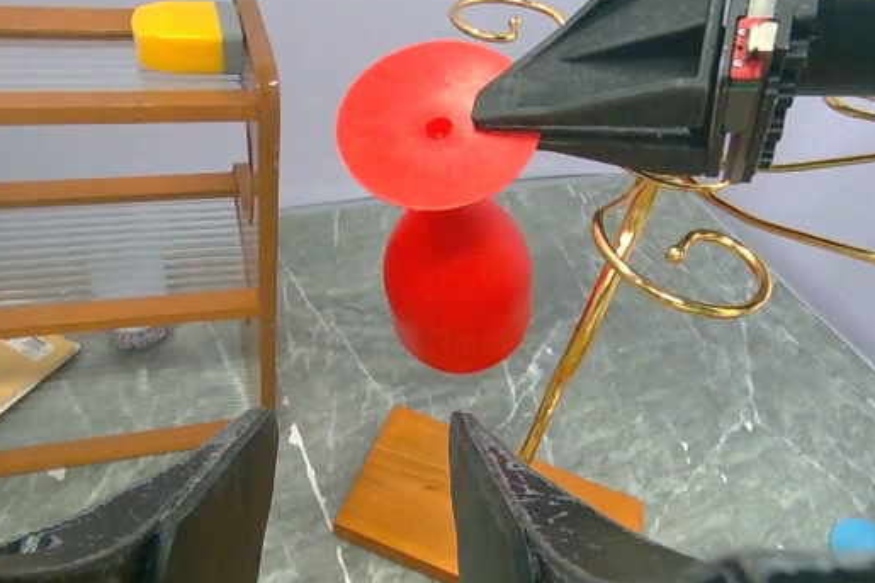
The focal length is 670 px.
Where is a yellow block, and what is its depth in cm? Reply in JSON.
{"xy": [177, 31], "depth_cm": 32.1}
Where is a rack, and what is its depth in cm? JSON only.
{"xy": [230, 277], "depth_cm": 45.6}
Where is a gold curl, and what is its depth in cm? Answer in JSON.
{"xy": [461, 5], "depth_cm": 32.8}
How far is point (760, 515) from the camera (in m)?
0.55
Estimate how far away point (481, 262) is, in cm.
30.8
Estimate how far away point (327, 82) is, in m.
0.67
